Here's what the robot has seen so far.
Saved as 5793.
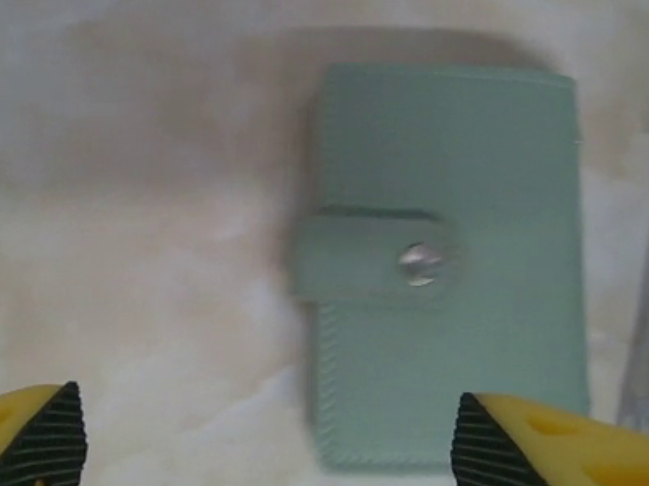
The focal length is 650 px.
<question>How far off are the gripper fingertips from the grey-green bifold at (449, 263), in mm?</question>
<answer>87 millimeters</answer>
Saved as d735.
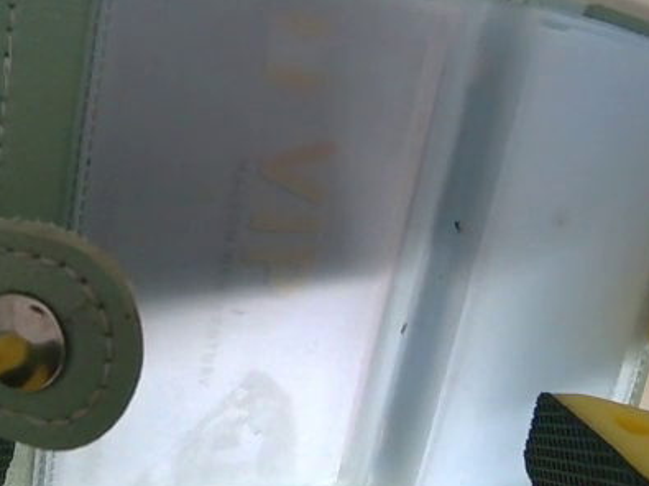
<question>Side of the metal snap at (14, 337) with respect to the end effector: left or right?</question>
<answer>left</answer>
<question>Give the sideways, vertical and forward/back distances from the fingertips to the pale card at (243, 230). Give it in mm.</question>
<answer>left 4 millimeters, then up 20 millimeters, then forward 21 millimeters</answer>
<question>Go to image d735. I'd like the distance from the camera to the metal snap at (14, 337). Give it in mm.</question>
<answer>62 millimeters</answer>
